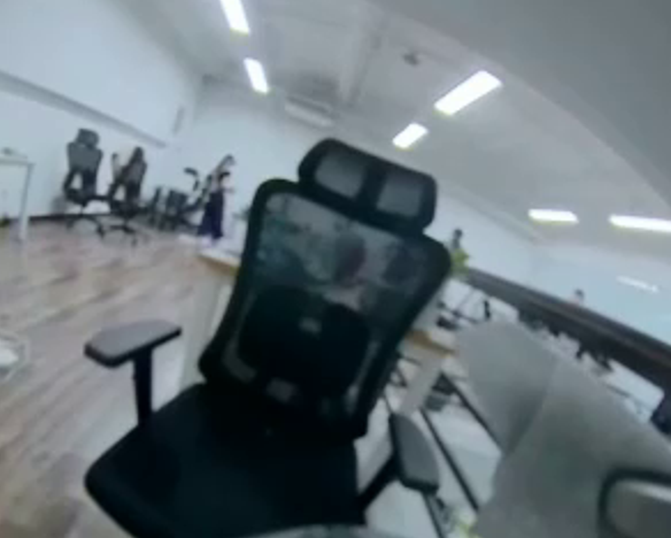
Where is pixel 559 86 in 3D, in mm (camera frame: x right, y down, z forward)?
(1207, -1062, 1717)

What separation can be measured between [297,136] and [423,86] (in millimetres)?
2399

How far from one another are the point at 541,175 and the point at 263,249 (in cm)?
630.4

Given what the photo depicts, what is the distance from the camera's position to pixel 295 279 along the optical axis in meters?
0.848

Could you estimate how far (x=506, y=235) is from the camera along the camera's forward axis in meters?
6.067

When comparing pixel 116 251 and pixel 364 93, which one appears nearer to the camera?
pixel 116 251

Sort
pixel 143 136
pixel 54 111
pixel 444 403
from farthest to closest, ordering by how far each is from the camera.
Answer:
pixel 143 136, pixel 54 111, pixel 444 403

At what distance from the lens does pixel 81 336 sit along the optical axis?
1.566 meters

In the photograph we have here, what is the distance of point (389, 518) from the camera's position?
101.9 centimetres

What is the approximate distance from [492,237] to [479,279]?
5396 millimetres

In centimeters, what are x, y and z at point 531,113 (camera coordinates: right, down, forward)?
(249.5, -210.5, 420.0)

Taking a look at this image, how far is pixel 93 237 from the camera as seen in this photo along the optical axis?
358.5 cm

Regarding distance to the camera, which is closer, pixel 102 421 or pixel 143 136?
pixel 102 421

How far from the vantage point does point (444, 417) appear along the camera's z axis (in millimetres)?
2125

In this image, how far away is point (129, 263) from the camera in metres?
3.148

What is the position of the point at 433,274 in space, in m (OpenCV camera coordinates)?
(0.240, 0.009, 0.849)

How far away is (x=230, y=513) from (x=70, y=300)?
2.132 meters

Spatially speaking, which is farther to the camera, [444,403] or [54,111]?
[54,111]

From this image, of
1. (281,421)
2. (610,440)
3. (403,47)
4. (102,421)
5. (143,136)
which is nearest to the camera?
(610,440)

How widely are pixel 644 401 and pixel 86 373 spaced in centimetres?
431.3

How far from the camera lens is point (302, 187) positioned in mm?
889

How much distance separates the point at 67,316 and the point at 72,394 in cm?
79.9

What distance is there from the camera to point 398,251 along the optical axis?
2.828 ft
